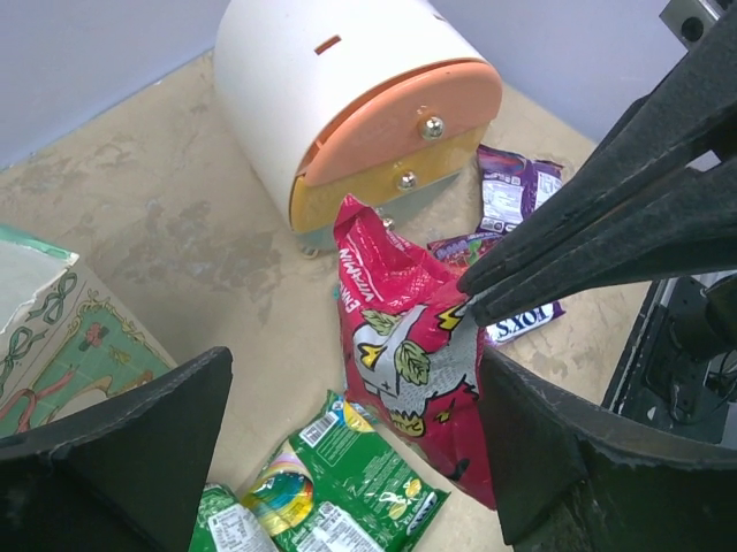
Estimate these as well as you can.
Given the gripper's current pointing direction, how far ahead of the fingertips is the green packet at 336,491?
4.8 centimeters.

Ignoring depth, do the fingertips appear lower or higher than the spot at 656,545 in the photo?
The fingertips are higher in the photo.

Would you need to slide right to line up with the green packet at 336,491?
Nope

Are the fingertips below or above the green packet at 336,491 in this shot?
The fingertips appear above the green packet at 336,491 in the shot.

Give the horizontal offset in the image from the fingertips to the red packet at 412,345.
Roughly 1.7 centimeters right.

